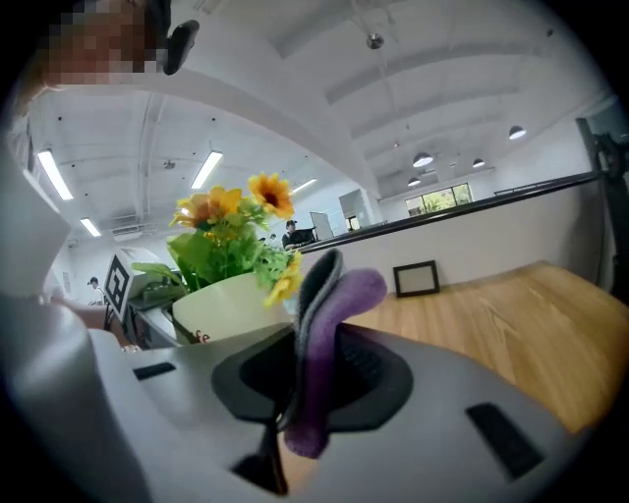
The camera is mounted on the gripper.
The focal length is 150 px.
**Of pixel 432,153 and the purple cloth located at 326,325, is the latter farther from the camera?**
no

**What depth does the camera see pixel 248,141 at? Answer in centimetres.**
269.6 centimetres

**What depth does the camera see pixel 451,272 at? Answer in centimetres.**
40.7 centimetres

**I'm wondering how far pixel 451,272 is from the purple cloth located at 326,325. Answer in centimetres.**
57.7 centimetres

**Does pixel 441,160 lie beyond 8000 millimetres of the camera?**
no

